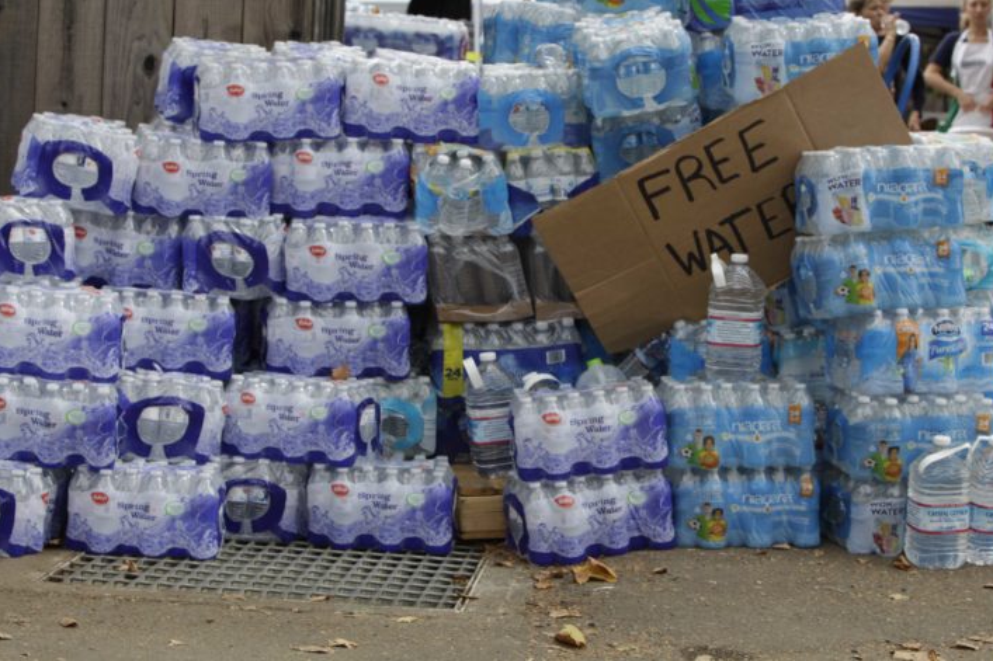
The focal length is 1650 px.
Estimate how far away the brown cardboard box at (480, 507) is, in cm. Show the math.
Edges: (470, 464), (474, 542)
Real size ≈ 29.3 cm
Size in the image = √((474 - 470)² + (542 - 464)²) = 78 px
Distance from the camera = focal length · real size / size in the image = 1650 · 29.3 / 78 = 619.8 cm
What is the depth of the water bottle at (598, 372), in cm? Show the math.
Edges: (575, 382), (625, 376)
Real size ≈ 19.3 cm
Size in the image = √((625 - 575)² + (382 - 376)²) = 50 px
Distance from the camera = focal length · real size / size in the image = 1650 · 19.3 / 50 = 636.9 cm
